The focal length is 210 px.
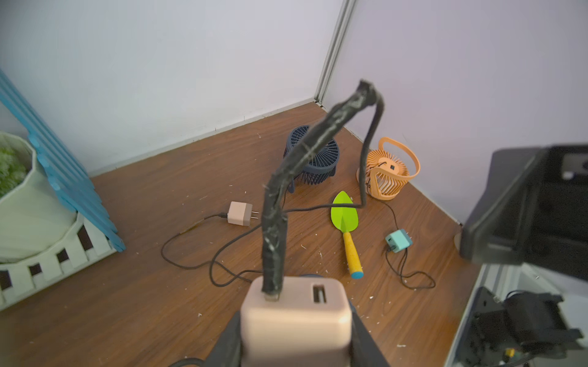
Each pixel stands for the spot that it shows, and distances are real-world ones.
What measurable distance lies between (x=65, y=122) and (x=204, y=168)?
9.45 inches

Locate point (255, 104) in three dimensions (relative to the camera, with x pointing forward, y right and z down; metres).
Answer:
(0.617, -0.116, -0.259)

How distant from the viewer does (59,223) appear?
31.0 cm

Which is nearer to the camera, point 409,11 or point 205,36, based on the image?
point 205,36

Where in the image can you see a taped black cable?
[305, 153]

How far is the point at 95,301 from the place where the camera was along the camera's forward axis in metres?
0.33

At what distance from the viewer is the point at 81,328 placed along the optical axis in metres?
0.31

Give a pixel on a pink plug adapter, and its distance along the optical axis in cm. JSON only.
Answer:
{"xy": [295, 317], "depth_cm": 7.7}

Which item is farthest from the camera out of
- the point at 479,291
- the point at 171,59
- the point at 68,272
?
the point at 479,291

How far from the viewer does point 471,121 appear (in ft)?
1.70

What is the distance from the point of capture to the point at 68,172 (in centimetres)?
30.5

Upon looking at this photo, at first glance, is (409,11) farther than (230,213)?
Yes

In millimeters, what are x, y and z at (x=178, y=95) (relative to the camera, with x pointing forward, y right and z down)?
(461, -259, -213)

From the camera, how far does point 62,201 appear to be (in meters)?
0.26

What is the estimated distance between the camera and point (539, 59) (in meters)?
0.41

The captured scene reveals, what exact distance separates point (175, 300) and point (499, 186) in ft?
1.41

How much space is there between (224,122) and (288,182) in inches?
22.93

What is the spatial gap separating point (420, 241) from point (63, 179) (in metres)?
0.69

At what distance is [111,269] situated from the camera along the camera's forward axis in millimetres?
351
